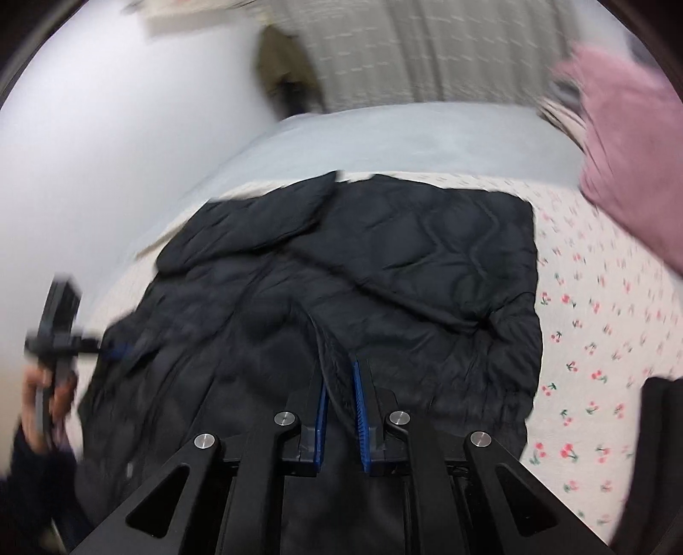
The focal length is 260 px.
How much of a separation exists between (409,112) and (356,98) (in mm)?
1395

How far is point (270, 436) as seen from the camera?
0.067m

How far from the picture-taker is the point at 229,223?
1.403ft

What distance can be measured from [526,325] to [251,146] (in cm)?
144.5

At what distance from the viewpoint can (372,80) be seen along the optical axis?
1687 mm

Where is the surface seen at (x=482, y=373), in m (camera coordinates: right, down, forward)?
(0.095, 0.050, 0.154)

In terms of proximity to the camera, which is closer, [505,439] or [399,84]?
[505,439]

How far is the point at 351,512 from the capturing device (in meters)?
0.115

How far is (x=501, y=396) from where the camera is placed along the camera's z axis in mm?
137

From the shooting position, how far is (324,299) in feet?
0.824

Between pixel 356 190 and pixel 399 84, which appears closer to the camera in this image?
pixel 356 190

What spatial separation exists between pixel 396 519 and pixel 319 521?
4.6cm

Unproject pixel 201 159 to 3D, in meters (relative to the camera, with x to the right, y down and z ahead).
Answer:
(-1.031, -1.025, 1.538)

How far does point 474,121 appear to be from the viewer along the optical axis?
69.5 cm

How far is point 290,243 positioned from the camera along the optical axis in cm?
33.9

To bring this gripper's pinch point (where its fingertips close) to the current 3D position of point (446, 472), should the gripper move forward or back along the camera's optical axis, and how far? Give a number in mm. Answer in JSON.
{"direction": "back", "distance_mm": 78}

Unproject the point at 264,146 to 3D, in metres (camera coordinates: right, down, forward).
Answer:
(-0.368, -0.728, 1.065)

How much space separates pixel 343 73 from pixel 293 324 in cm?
250.5

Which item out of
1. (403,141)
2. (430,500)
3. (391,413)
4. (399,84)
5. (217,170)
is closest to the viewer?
(430,500)

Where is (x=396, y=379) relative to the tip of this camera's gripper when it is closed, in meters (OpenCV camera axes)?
(0.037, 0.019, 0.044)

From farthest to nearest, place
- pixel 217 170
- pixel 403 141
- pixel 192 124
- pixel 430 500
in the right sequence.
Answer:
pixel 192 124
pixel 217 170
pixel 403 141
pixel 430 500

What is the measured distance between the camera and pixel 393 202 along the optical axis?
12.79 inches

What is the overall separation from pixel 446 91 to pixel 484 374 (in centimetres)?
239.8

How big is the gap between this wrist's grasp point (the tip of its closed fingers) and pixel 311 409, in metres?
0.049

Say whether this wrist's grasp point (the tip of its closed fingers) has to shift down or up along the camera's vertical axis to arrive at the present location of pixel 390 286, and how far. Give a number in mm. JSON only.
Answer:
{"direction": "up", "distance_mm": 48}

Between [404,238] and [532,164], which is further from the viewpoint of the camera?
[532,164]

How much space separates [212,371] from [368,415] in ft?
0.677
